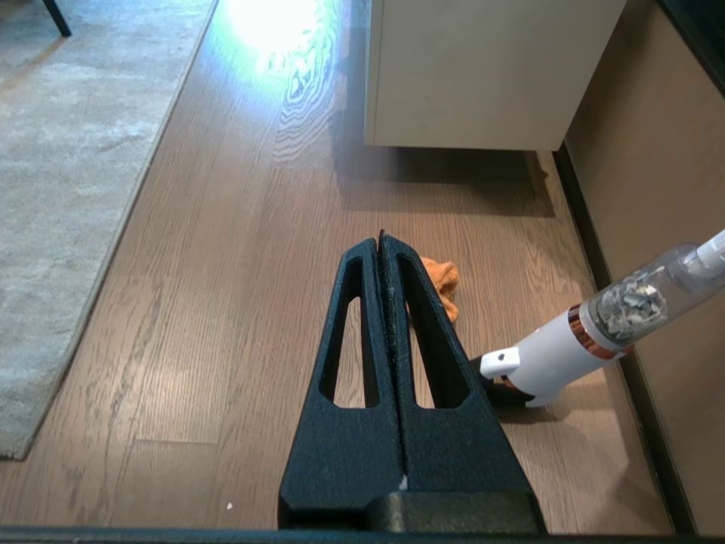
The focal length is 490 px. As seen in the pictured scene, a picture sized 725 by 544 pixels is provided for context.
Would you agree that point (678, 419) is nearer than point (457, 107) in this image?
Yes

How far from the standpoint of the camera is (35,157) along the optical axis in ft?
3.44

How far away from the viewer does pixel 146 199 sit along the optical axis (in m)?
0.99

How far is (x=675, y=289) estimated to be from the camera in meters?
0.53

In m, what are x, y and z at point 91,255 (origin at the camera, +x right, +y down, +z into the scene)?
(-0.524, -0.032, 0.895)

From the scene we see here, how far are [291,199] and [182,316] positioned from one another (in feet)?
1.11

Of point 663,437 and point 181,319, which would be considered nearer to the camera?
point 663,437

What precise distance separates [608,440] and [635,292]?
0.30 m

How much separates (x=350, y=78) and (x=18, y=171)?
0.83m

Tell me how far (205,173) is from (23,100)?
0.57m

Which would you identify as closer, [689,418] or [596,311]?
[596,311]

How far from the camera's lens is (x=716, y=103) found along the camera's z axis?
64.1 centimetres

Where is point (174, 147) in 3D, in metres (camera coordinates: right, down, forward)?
(-0.442, -0.290, 1.097)

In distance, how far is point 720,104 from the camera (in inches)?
24.91

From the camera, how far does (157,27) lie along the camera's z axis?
1404mm

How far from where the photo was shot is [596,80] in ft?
3.10

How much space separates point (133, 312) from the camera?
83.5 centimetres

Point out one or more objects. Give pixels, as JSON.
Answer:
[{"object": "cloth", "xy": [447, 283]}]
